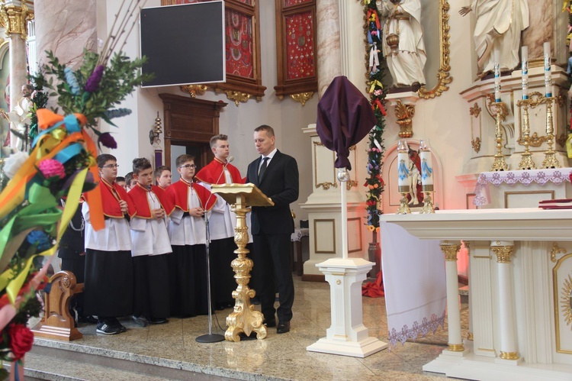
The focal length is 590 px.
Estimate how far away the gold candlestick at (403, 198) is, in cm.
384.8
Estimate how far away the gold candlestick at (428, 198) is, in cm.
377.9
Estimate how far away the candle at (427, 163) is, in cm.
395.9
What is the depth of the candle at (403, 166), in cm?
405.9
